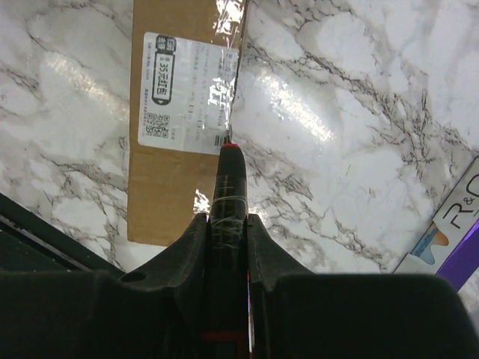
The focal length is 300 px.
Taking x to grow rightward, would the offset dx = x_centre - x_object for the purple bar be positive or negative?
Negative.
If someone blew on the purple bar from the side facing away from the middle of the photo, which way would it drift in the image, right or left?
Left.
